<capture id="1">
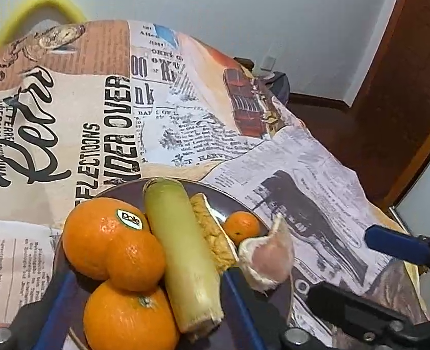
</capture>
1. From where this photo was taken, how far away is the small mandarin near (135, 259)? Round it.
16 cm.
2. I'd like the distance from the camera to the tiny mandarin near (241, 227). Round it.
27 cm.
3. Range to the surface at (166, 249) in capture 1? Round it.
19 cm.
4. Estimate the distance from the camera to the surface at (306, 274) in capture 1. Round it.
28 cm.
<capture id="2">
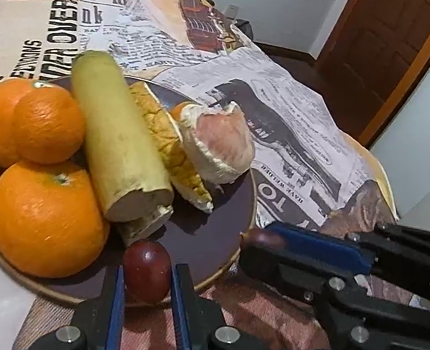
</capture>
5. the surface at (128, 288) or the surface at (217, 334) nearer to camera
The surface at (217, 334).
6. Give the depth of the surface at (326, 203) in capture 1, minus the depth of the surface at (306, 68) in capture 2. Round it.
-186 cm.
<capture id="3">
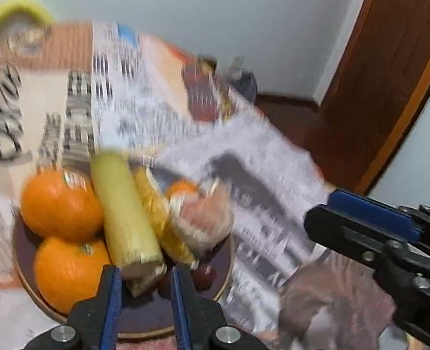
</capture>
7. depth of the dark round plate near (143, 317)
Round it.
21 cm.
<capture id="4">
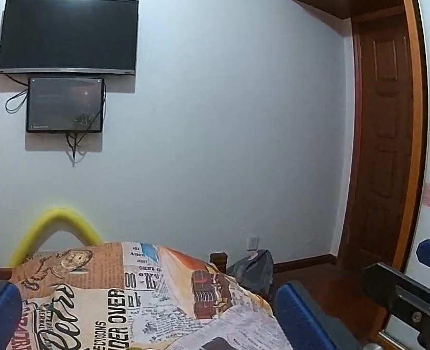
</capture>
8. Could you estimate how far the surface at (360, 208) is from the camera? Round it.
229 cm.
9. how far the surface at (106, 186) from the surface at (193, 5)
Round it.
119 cm.
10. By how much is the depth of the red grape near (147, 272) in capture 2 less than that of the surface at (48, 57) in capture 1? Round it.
35 cm.
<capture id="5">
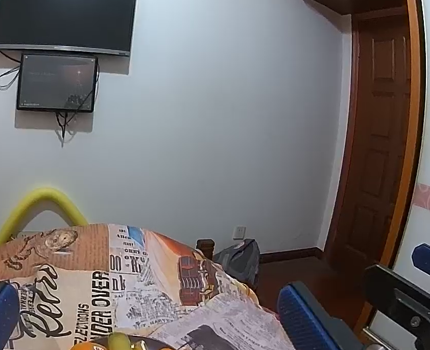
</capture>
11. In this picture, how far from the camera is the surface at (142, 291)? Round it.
69 cm.
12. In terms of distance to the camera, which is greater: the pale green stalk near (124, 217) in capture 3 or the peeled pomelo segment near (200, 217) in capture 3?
The peeled pomelo segment.
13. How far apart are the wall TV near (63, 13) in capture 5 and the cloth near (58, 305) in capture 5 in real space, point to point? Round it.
137 cm.
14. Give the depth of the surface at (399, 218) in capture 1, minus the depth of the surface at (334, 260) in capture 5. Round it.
-107 cm.
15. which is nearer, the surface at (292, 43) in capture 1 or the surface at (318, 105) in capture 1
The surface at (292, 43) in capture 1.
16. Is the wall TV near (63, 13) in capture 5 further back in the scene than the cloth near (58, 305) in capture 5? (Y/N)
Y.
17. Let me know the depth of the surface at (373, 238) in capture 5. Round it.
207 cm.
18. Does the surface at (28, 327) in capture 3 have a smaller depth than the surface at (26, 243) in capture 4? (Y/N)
Y.
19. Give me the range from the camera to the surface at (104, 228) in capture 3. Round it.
20 cm.
